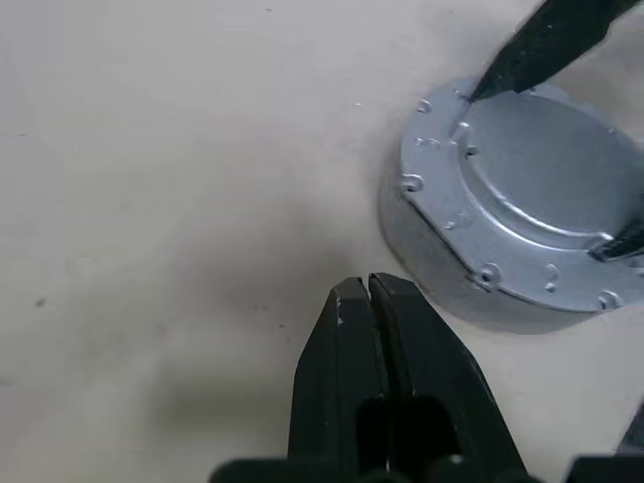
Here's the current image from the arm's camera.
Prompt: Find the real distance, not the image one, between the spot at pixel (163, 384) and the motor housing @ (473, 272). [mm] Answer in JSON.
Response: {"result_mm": 92}

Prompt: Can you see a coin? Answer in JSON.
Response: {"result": false}

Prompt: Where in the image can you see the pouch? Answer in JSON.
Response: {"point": null}

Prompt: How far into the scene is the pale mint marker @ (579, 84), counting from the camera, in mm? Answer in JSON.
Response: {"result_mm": null}

